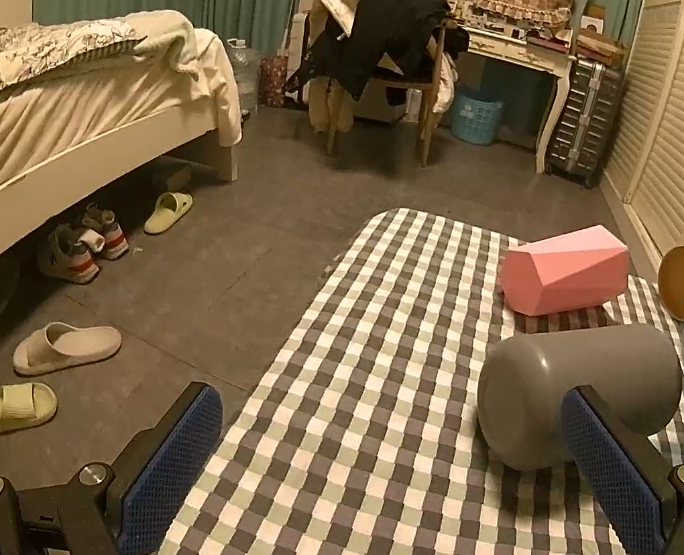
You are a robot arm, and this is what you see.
Depth reading at the checkered cloth at pixel (379, 482) in cm? Leave out the unit.
Answer:
17.9
which is nearer, pixel (260, 1) or pixel (389, 252)
Answer:
pixel (389, 252)
Depth check: is pixel (481, 280) in front of pixel (593, 116) from the camera's point of view? Yes or no?
Answer:
yes
Pixel (624, 326): more than 10 centimetres from the lens or not? Yes or no?
Answer:
yes
i need the depth for pixel (193, 102)
(in cm) Leave out the unit.
Answer:
118.8
Work out how far pixel (595, 382) is from the camera's viewpoint. (in cm) Leave out the unit.
Answer:
15.4
